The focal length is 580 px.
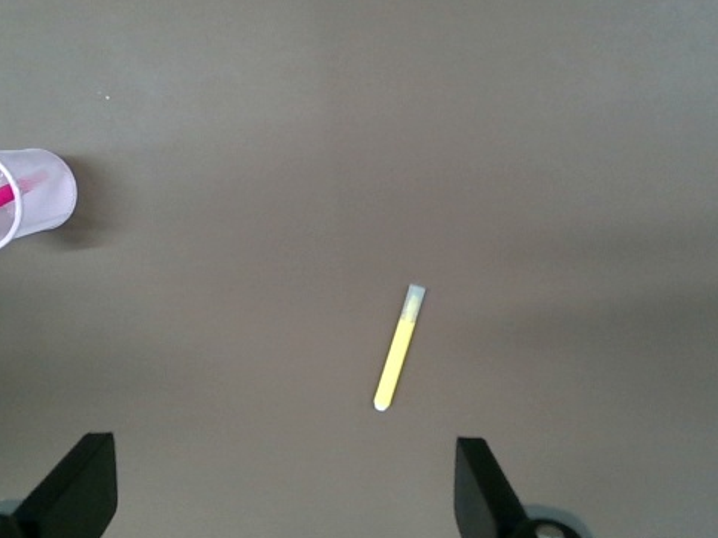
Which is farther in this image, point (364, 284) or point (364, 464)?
point (364, 464)

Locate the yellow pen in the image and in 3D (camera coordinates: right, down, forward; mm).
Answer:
(397,349), at (38, 80, 578)

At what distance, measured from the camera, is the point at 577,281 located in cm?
55.9

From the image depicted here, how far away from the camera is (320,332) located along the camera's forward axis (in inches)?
22.95

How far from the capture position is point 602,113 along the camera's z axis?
522 mm

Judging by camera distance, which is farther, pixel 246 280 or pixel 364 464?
pixel 364 464

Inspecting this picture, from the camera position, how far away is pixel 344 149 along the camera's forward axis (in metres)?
0.539

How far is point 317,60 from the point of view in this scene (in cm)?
52.1

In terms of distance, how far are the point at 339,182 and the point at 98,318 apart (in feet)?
0.952

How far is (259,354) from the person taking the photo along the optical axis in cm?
59.1

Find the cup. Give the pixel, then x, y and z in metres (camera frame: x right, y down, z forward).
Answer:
(45, 190), at (-0.284, -0.071, 0.502)

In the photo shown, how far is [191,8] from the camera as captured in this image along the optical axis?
514mm

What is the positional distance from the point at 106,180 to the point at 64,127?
66mm

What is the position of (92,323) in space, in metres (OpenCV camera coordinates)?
(-0.279, 0.057, 0.591)

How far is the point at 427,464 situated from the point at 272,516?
0.589 feet

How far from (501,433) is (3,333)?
21.03 inches

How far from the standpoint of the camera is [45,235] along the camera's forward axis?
1.874 ft

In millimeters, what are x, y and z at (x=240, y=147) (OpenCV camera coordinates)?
(-114, -117, 543)
